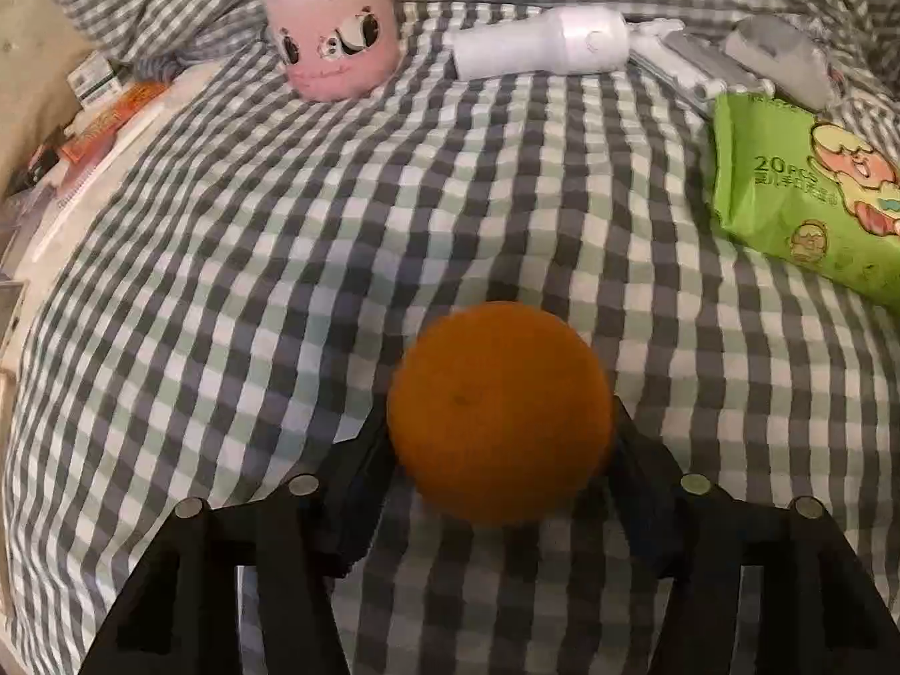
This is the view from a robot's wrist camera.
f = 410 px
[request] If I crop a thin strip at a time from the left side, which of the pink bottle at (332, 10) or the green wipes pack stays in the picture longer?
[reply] The green wipes pack
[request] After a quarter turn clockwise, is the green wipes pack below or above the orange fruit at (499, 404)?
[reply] Below
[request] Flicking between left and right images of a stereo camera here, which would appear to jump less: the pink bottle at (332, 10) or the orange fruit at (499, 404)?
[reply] The pink bottle
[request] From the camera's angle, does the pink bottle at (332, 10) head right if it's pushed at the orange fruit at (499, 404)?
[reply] Yes
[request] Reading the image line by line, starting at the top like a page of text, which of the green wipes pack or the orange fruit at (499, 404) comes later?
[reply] The orange fruit
